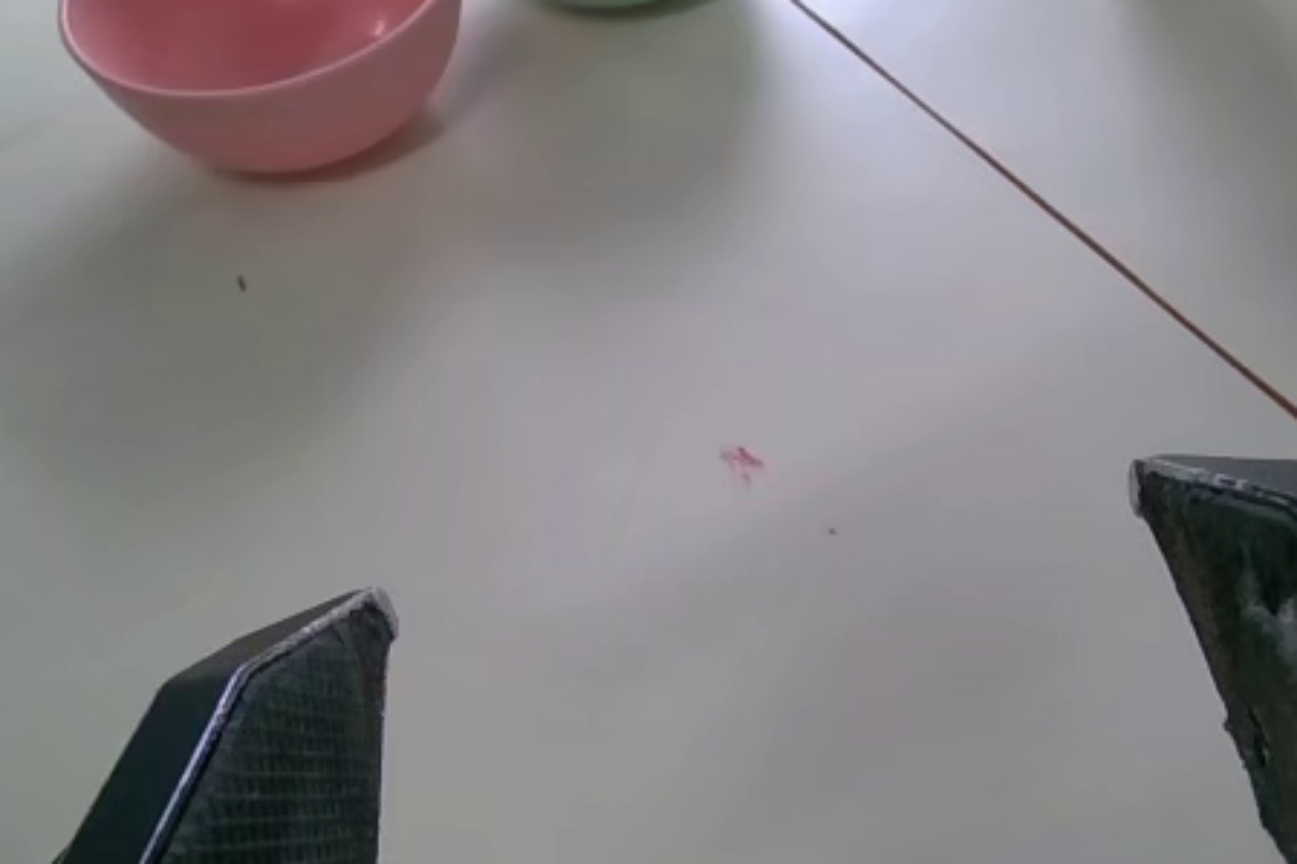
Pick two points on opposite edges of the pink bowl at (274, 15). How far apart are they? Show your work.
True span ≈ 12.6 cm
Endpoints: (59, 15), (460, 15)
Span in pixels = 460 - 59 = 401 px
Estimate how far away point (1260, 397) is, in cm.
30.0
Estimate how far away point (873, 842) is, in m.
0.241
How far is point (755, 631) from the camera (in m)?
0.272
